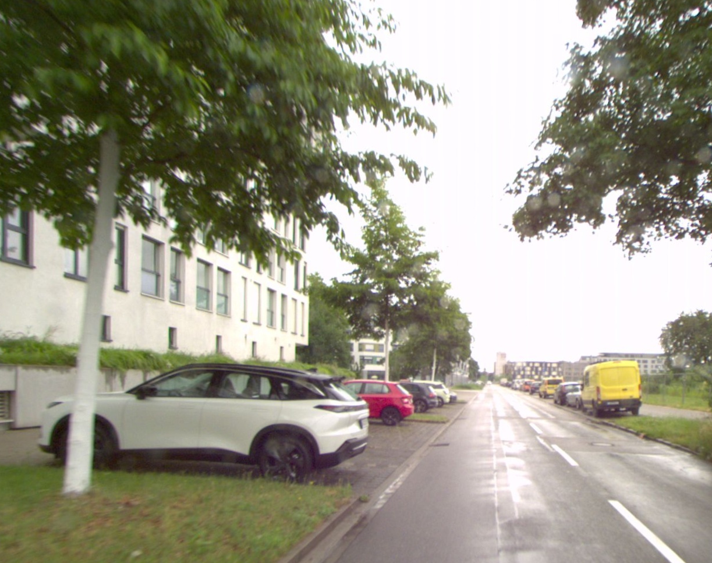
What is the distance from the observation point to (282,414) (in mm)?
7572

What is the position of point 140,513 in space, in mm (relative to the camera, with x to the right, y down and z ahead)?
(-2141, 2391, 5742)

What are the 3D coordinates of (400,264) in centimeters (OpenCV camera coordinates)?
(177, -60, 1968)

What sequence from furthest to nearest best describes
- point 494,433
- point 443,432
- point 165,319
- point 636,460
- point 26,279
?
point 165,319
point 26,279
point 443,432
point 494,433
point 636,460

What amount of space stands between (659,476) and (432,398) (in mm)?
17148

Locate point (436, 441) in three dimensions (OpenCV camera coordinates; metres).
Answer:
(2.31, 4.47, 14.46)

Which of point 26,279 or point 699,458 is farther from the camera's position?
point 26,279

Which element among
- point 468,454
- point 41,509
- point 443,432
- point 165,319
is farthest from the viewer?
point 165,319

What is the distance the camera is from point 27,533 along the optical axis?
16.7ft

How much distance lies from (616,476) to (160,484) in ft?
22.2

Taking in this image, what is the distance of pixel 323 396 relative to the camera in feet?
25.8

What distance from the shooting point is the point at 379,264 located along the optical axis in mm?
21423

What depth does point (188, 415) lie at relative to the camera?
306 inches

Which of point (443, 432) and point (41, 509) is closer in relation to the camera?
point (41, 509)

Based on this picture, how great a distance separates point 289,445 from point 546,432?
9021 millimetres

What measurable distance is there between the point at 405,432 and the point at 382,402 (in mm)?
1500

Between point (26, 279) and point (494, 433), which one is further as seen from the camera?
point (26, 279)

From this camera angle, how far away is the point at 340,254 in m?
7.41

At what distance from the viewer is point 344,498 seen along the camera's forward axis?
254 inches

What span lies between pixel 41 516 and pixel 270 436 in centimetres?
258

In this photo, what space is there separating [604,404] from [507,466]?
48.3 ft

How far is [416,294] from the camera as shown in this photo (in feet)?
63.7

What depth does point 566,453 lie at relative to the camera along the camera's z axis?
9.92 meters
